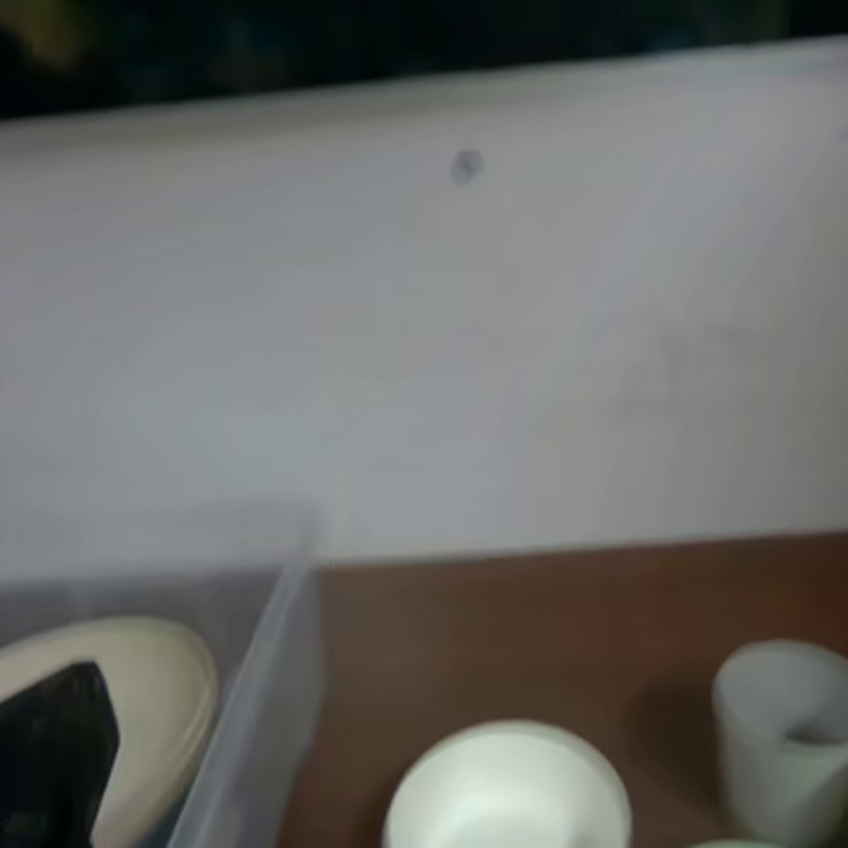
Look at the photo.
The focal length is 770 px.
Work out where to send the fingers, relative to themselves, to reach the white bowl at pixel x=509, y=787. Roughly is fine.
Answer:
The white bowl at pixel x=509, y=787 is 2cm to the right, 29cm down and 23cm forward.
